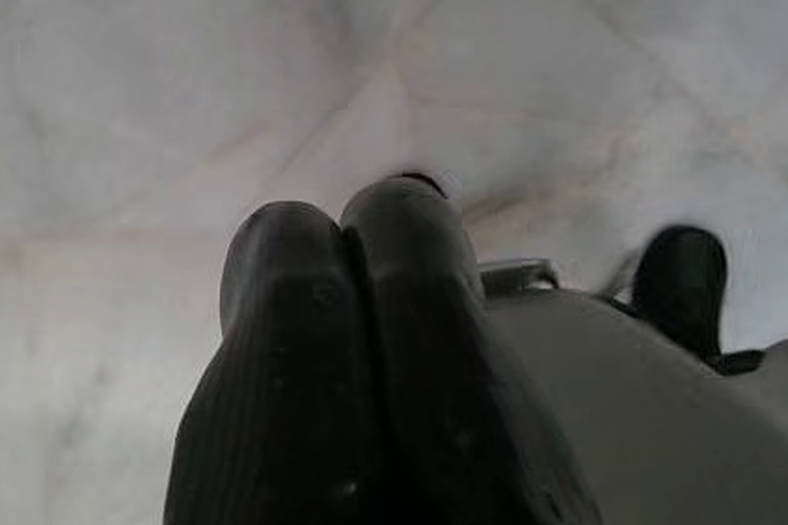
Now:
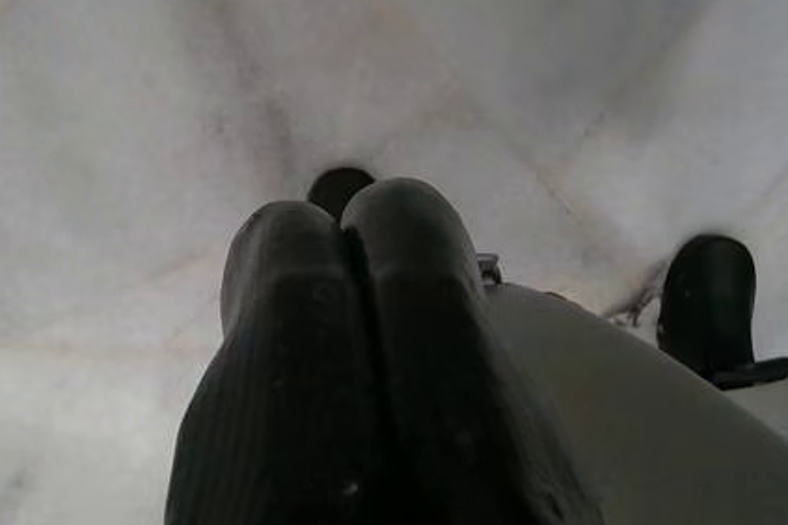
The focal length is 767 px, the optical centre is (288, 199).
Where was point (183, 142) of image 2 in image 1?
[236, 12]
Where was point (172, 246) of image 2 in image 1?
[233, 121]
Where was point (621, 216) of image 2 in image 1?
[688, 48]
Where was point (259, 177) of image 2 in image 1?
[317, 41]
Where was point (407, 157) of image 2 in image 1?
[464, 7]
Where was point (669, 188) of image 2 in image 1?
[736, 14]
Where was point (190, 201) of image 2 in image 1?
[249, 73]
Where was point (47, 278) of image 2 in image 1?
[110, 166]
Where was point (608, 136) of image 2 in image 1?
out of view
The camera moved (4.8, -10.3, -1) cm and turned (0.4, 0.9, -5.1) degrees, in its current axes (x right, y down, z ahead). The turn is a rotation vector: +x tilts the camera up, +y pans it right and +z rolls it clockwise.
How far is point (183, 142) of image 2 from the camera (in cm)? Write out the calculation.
Same point in image 1: (236, 12)
Lens distortion: small
With the camera's turn undone = (236, 12) rotated by (-0.4, -0.9, 5.1) degrees = (241, 13)
Disparity in y = 13 - 142 = -129 px
Pixels from centre = 13 - 199 = -186 px
Depth = (focal length × move down - pixels from centre × move ahead) / disparity = (767 × (-10.3) - (-186) × (-1)) / (-129) = (-7900.1 - 186) / (-129) = -8086.1 / (-129) = 62.7 cm
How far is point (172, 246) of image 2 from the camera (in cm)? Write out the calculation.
Same point in image 1: (233, 121)
Lens distortion: small
With the camera's turn undone = (233, 121) rotated by (-0.4, -0.9, 5.1) degrees = (228, 121)
Disparity in y = 121 - 246 = -125 px
Pixels from centre = 121 - 199 = -78 px
Depth = (focal length × move down - pixels from centre × move ahead) / disparity = (767 × (-10.3) - (-78) × (-1)) / (-125) = (-7900.1 - 78) / (-125) = -7978.1 / (-125) = 63.8 cm
